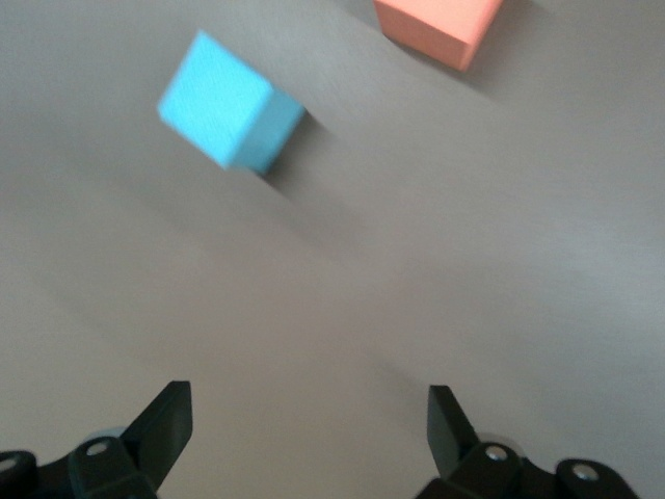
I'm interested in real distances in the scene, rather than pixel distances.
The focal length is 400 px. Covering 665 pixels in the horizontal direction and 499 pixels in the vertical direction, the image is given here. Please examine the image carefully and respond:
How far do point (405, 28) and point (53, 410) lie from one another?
475 millimetres

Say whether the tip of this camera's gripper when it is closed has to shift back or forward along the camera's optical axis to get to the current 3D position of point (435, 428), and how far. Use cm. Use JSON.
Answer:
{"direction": "back", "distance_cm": 2.6}

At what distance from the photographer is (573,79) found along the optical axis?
25.8 centimetres

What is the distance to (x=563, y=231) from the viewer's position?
27.5cm

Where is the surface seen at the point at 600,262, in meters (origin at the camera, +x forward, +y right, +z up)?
(0.274, 0.181, -0.006)

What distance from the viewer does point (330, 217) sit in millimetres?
309

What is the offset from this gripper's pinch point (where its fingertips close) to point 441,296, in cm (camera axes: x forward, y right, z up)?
(13.7, 8.9, 3.0)

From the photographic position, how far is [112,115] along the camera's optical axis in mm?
335

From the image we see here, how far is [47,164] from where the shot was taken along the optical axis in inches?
14.09

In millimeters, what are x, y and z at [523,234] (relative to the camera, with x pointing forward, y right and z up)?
(281, 131, 14)

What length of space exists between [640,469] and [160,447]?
33.8cm

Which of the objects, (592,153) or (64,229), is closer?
(592,153)

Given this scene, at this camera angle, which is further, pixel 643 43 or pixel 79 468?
pixel 643 43

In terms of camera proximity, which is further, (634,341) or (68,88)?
(68,88)

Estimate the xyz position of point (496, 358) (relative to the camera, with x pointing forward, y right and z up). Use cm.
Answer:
(30.0, 12.0, -7.8)

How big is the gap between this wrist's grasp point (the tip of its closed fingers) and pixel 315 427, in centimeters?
20.0

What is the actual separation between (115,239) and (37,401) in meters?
0.207

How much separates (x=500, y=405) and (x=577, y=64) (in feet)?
0.802

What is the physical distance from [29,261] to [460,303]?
1.298 ft

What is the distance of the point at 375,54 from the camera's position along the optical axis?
28.2 cm

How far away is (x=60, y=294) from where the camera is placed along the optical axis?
1.248 ft

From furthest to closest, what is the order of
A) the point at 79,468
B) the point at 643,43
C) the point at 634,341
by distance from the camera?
the point at 634,341 > the point at 643,43 > the point at 79,468

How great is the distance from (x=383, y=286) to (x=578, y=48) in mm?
203

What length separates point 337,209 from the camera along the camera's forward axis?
1.008 ft

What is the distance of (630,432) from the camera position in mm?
289

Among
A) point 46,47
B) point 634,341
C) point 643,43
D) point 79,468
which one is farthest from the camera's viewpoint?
point 46,47

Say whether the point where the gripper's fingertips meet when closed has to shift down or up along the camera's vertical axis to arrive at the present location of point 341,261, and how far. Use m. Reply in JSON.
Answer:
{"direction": "up", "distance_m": 0.056}
